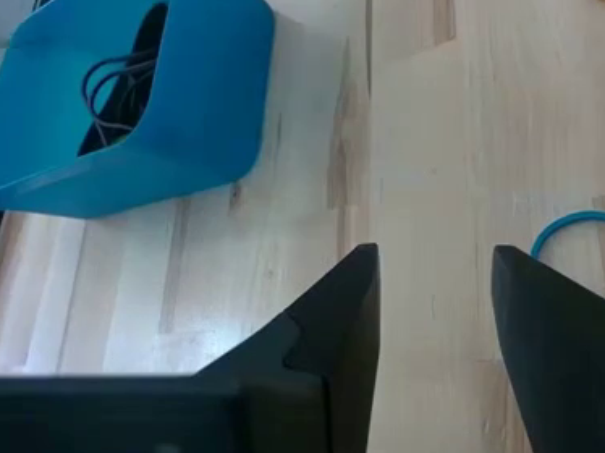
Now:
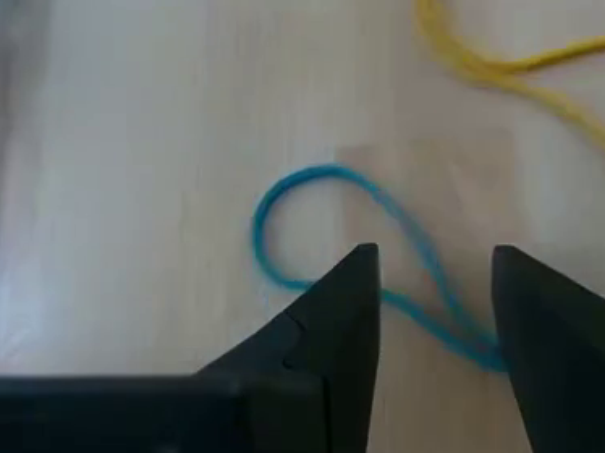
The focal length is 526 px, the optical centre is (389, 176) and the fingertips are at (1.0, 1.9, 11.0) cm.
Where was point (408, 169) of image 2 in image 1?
out of view
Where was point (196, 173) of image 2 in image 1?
[484, 222]
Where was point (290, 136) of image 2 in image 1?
[555, 189]
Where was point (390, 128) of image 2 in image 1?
out of view
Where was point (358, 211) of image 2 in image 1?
out of view
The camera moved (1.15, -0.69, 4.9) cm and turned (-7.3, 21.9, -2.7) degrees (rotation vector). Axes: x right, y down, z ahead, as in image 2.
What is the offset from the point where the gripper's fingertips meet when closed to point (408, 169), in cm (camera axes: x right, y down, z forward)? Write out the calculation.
Same point in image 1: out of view, so can't triangulate
Depth by eye ≈ 12.7 cm
Right of the camera = (x - centre x) * depth / focal length = (408 - 389) * 12.7 / 526 = 0.5 cm
Down from the camera = (y - centre y) * depth / focal length = (169 - 176) * 12.7 / 526 = -0.2 cm
Offset = (right, down, depth) - fingertips = (0.5, -0.2, 12.7) - (1.0, 1.9, 11.0) = (-0.5, -2.1, 1.7) cm
Between the fingers? no
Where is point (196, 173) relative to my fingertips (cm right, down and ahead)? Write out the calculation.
Same point in image 1: (484, 222)
Lens distortion: small
With the camera's turn undone = (484, 222) rotated by (7.3, -21.9, 2.7) degrees = (280, 154)
Parallax in x = 280 - 196 = 84 px
Pixels from centre = 280 - 389 = -109 px
Depth = (focal length * move right - pixels from centre * move ahead) / parallax = (526 * 1.15 - (-109) * 4.9) / 84 = (604.9 - (-534.1)) / 84 = 1139 / 84 = 13.6 cm
Right of the camera = (x - centre x) * depth / focal length = (196 - 389) * 13.6 / 526 = -5.0 cm
Down from the camera = (y - centre y) * depth / focal length = (173 - 176) * 13.6 / 526 = -0.1 cm
Offset = (right, down, depth) - fingertips = (-5.0, -0.1, 13.6) - (1.0, 1.9, 11.0) = (-6.0, -2.0, 2.6) cm
Between the fingers? no
